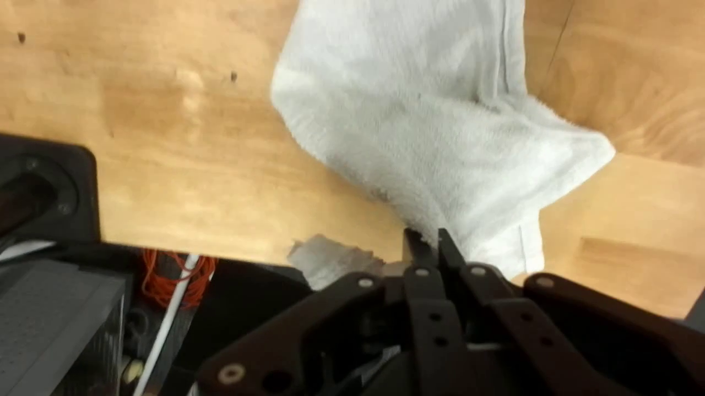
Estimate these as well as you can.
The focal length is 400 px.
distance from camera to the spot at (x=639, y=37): 29 centimeters
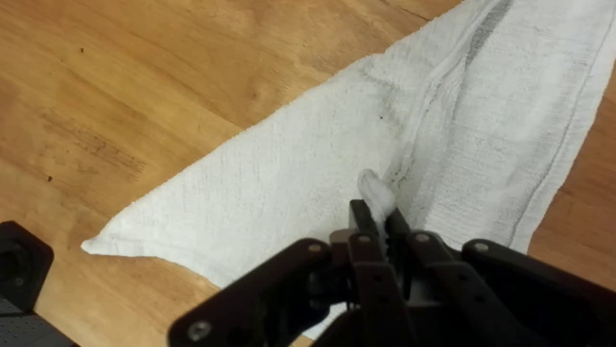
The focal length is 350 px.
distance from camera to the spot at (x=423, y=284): 11 centimeters
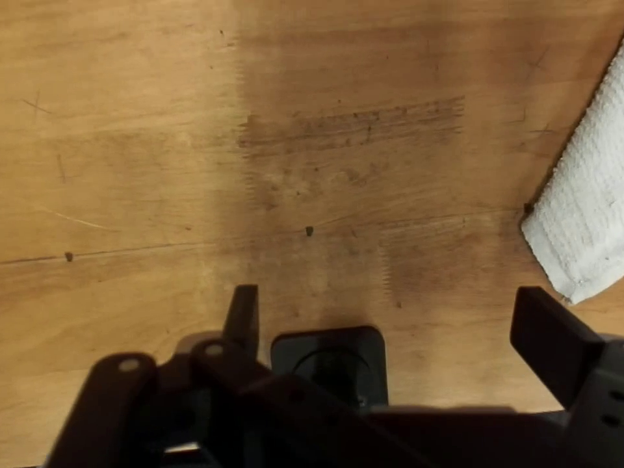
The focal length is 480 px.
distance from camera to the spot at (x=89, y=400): 9 centimeters
